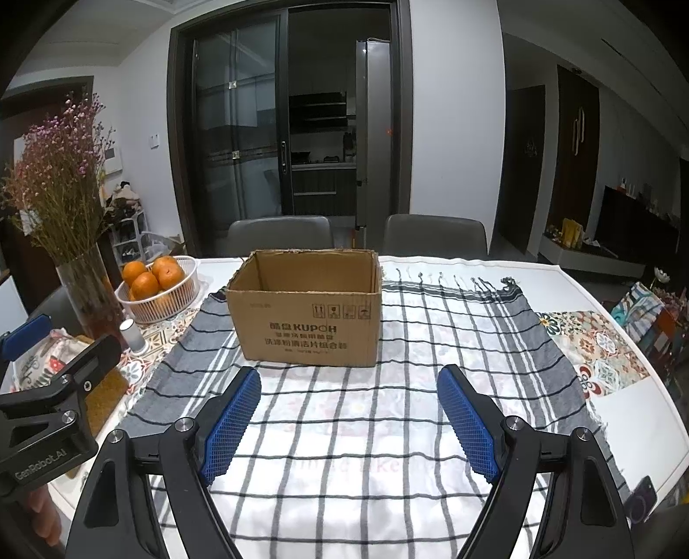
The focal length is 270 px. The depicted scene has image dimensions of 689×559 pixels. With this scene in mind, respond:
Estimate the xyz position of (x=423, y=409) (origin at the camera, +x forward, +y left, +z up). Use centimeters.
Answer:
(35.3, -11.7, -19.2)

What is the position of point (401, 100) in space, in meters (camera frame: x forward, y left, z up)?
(1.247, -0.313, 1.019)

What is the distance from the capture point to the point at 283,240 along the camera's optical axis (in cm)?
85.5

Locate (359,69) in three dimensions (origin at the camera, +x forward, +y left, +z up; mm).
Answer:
(1359, -94, 1379)

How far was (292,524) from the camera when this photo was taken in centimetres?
20.5

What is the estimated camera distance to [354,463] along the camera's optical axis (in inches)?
11.14

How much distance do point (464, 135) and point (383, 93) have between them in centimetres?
58.5

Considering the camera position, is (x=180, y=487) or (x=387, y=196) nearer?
(x=180, y=487)

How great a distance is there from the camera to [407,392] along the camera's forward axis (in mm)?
384

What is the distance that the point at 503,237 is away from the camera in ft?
10.098

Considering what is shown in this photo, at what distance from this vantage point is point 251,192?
1.665 m

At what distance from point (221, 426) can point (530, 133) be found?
348.3 centimetres

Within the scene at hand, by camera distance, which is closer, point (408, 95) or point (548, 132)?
point (408, 95)

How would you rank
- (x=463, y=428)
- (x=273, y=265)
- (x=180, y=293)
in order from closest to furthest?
(x=463, y=428), (x=273, y=265), (x=180, y=293)

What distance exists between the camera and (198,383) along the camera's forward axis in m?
0.395

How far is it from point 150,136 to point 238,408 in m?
2.107

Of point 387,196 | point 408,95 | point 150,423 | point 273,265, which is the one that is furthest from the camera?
point 387,196

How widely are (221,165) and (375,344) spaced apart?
170.9 cm

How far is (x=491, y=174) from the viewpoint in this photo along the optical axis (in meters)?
1.401

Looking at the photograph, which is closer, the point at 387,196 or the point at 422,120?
the point at 422,120

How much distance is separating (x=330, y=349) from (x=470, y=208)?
148.6 centimetres

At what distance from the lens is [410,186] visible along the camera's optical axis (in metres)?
1.493

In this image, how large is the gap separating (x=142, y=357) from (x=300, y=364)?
359 millimetres
